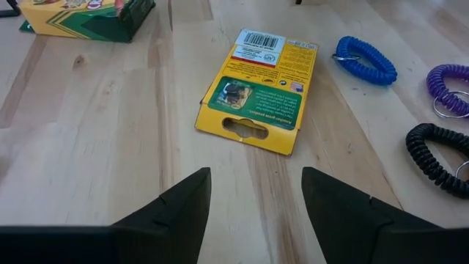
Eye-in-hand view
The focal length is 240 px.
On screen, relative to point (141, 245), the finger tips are higher.
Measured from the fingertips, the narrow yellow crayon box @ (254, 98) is 7.6cm away.
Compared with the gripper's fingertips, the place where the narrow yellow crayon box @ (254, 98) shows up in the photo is higher.
